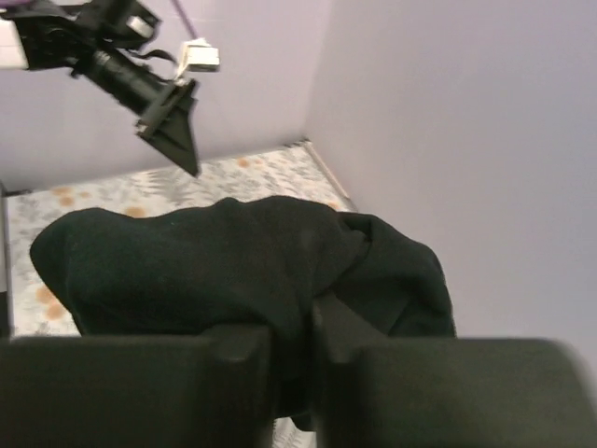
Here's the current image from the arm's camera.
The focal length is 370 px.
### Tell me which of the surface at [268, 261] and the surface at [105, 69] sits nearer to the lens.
the surface at [268, 261]

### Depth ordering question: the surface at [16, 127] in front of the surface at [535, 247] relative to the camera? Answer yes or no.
no

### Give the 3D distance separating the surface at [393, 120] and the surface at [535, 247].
~36.4cm

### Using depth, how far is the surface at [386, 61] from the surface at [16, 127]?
~73.6cm

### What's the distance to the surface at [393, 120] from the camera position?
~75.8cm

